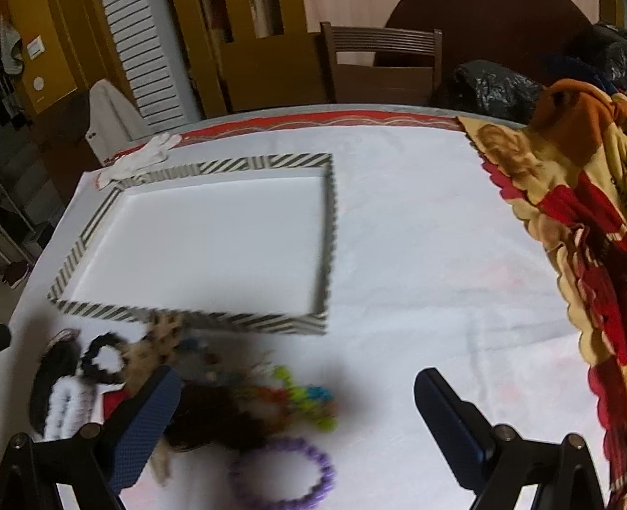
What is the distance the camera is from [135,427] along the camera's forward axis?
0.208ft

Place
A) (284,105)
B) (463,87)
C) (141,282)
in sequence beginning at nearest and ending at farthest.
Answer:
(141,282) → (463,87) → (284,105)

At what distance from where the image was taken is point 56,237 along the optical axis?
380 mm

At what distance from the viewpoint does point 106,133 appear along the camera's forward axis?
79.8cm

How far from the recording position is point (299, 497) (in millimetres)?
150

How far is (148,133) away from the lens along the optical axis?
930 millimetres

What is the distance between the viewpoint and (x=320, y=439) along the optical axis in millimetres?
179

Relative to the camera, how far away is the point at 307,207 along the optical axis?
1.110ft

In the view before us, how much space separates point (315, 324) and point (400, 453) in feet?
0.389

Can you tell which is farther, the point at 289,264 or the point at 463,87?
the point at 463,87

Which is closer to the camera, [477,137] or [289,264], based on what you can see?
[289,264]

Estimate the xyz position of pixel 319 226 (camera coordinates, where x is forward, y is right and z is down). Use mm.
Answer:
(315, 7, -31)

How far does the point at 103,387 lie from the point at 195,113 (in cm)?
120.0

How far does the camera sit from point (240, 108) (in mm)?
942

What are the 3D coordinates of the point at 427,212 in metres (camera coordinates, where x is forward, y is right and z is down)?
(0.328, 0.135, -0.053)

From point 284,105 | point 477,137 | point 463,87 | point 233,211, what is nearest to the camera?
point 233,211

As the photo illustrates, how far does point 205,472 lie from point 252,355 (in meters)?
0.106

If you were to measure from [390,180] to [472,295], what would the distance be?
0.188 m

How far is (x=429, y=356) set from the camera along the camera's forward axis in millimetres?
216

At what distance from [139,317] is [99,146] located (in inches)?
38.49

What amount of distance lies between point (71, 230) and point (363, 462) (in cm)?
54.4

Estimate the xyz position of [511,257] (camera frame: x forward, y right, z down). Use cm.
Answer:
(27.9, 22.7, -0.4)

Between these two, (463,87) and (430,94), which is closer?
(463,87)
